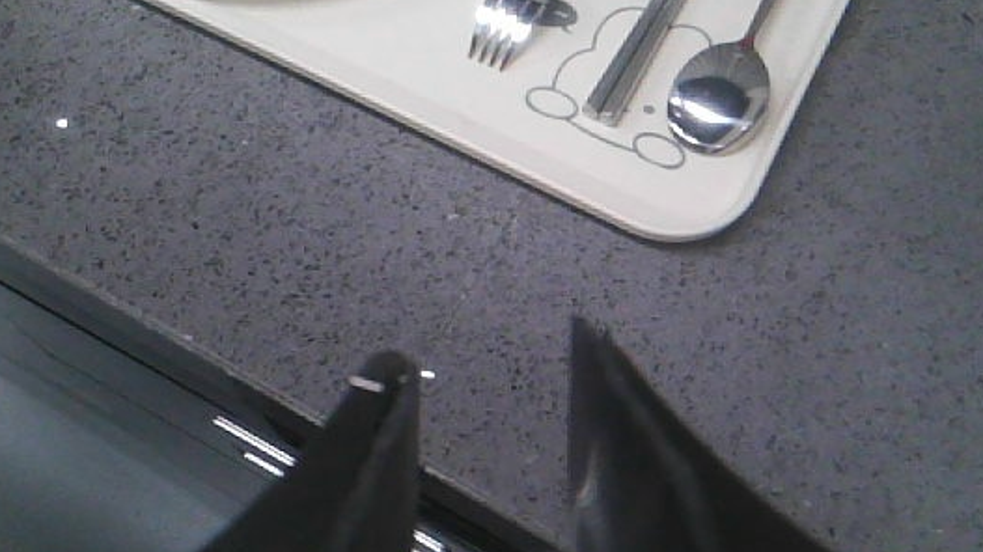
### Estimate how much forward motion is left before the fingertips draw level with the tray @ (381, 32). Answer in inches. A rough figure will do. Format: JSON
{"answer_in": 11}

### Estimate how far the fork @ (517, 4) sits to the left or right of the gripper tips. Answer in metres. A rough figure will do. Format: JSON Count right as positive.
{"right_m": 0.01}

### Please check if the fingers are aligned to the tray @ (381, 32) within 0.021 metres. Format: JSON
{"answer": false}

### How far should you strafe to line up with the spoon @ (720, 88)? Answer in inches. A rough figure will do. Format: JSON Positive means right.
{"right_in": 4}

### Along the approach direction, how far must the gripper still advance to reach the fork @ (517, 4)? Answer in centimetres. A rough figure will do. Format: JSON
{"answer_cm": 29}

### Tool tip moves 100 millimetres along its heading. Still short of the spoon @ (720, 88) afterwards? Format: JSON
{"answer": true}

